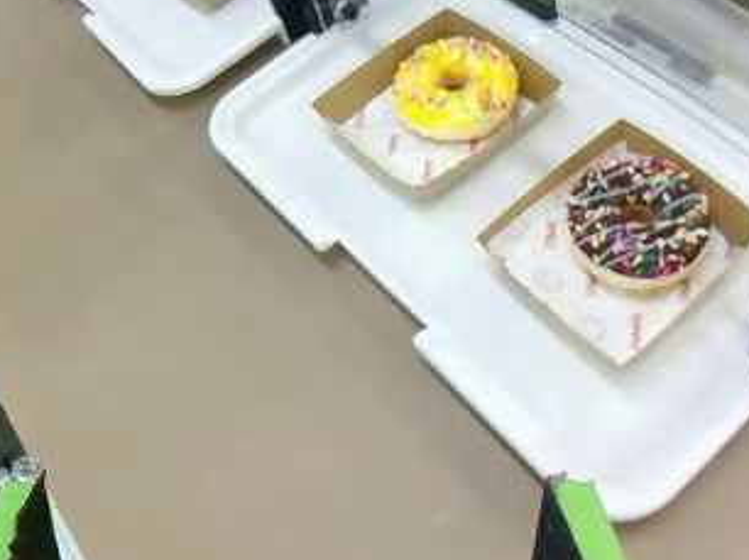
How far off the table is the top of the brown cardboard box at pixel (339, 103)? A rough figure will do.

It reaches 3 cm.

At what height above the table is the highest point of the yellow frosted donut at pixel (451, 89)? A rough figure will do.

Its top is 4 cm up.

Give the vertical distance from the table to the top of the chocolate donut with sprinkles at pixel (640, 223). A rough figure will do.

Its top is 4 cm up.

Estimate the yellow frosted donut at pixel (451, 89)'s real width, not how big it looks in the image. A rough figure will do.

About 9 cm.

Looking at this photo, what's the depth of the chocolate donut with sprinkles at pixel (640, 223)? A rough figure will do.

52 cm or so.

